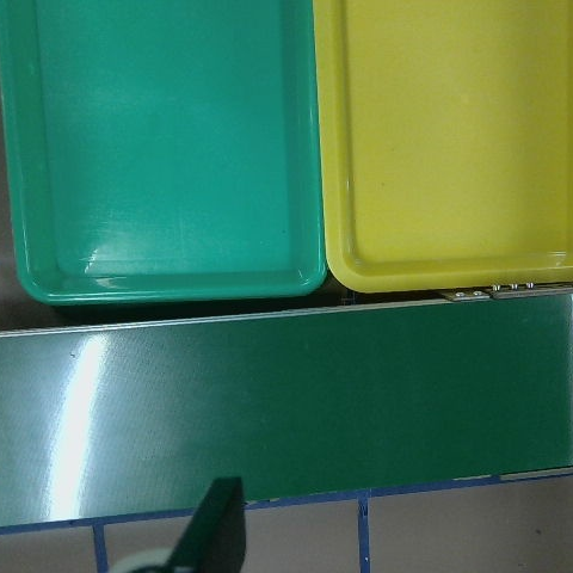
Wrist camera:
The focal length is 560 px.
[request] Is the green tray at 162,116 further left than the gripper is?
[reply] yep
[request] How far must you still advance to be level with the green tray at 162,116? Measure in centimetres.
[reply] 33 cm.
